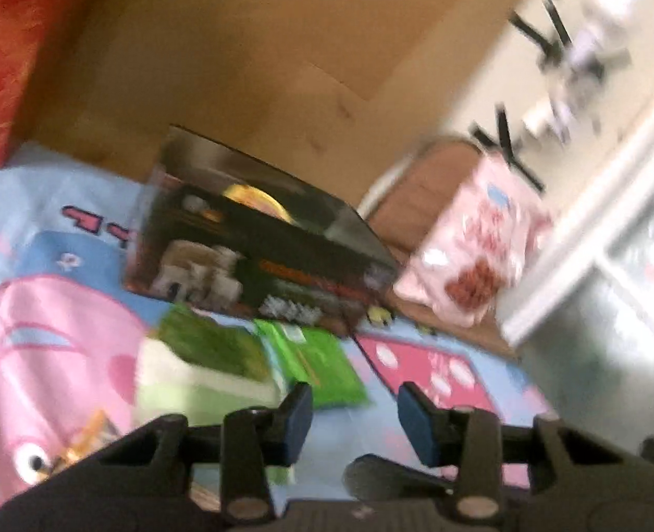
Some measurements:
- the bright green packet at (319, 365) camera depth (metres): 0.26
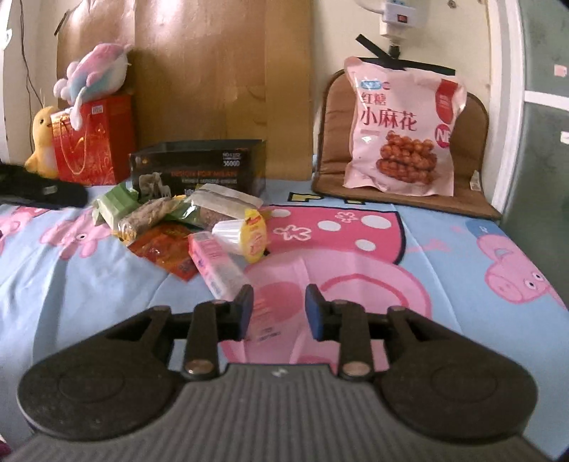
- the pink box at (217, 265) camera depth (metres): 0.21
